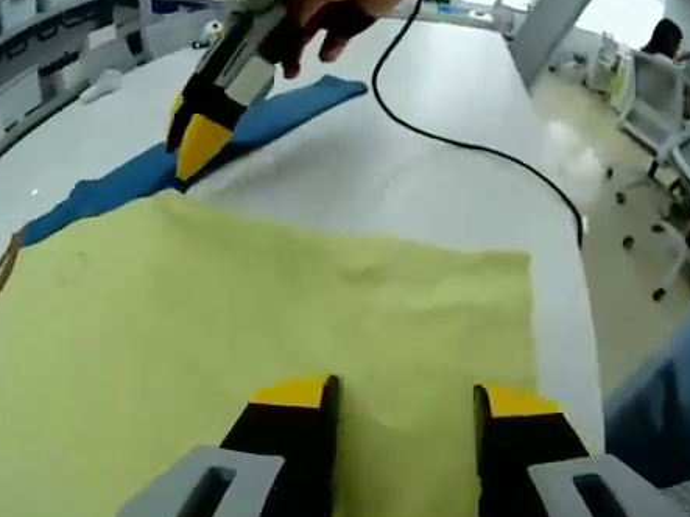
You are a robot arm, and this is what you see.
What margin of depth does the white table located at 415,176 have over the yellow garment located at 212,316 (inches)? 3.1 inches
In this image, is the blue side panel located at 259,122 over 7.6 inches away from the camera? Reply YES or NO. YES
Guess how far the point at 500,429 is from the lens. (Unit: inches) 3.0 inches
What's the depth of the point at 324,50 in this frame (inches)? 9.3 inches
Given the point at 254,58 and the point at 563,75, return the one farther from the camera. The point at 563,75
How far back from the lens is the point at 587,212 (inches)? 56.6 inches
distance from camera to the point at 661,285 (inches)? 40.0 inches
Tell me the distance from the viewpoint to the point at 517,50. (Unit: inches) 28.5 inches
